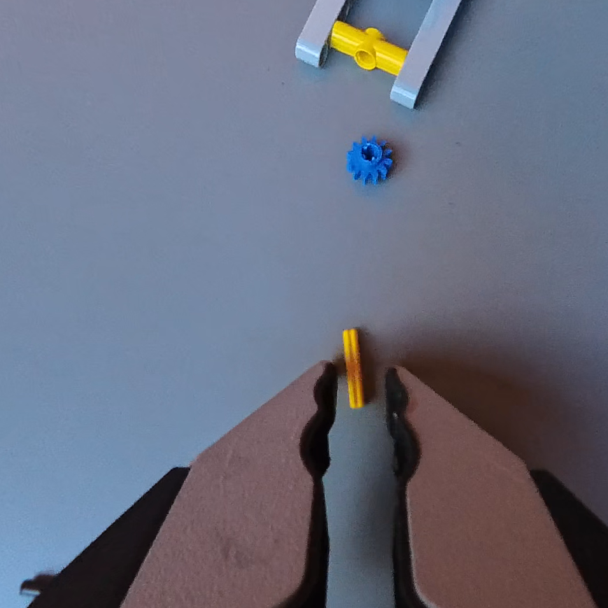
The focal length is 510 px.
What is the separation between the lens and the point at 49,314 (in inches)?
6.62

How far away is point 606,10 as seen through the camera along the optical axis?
0.181 meters

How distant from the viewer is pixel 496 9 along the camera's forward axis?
0.185 metres

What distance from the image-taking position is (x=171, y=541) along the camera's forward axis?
76 millimetres

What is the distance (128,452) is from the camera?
153 millimetres

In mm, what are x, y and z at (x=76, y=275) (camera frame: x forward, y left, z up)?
(171, 68, 5)

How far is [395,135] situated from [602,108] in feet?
0.219

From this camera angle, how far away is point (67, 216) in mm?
177

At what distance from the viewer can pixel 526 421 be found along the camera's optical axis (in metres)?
0.144

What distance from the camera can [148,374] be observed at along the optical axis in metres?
0.160

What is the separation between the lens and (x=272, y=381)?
0.156 metres

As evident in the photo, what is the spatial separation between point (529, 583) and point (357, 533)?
83 millimetres

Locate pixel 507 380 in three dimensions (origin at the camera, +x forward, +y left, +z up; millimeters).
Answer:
(149, -62, -24)

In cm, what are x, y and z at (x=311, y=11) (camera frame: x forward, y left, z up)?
(19.0, -0.5, 8.9)
